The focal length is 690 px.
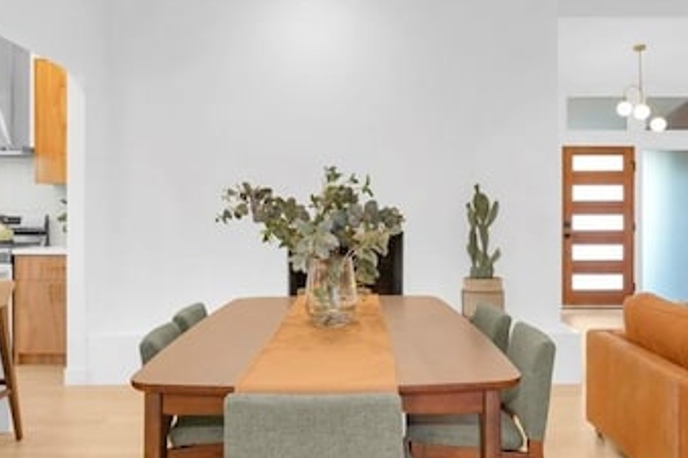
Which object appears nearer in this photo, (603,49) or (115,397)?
(115,397)

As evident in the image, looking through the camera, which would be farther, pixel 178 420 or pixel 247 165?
pixel 247 165

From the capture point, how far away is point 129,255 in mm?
5048

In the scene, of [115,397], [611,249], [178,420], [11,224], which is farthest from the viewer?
[611,249]

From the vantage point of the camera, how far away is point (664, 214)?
8.30 meters

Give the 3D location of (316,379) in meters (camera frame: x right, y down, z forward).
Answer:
(-0.07, 0.37, 1.72)

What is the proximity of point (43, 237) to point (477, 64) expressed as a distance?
3553 millimetres

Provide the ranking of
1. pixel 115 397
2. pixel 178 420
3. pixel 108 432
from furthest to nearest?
pixel 115 397 → pixel 108 432 → pixel 178 420

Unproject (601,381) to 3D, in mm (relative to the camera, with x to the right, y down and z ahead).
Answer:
(1215, 718, 3235)

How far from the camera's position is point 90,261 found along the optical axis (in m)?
4.76

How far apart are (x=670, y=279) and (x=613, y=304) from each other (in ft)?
2.43

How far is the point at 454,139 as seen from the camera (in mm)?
5006

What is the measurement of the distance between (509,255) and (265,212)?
2956 mm

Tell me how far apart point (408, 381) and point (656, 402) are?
1431mm

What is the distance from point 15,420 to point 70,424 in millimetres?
354

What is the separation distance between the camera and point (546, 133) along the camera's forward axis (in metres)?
4.97

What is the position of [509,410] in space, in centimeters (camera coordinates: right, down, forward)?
(53, 57, 218)

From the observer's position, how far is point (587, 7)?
218 inches

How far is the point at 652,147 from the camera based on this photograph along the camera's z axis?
820 cm

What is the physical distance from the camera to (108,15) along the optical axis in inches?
198

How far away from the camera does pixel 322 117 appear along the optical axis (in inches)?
199

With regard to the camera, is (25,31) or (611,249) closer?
(25,31)

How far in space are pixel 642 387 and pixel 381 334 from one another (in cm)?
121
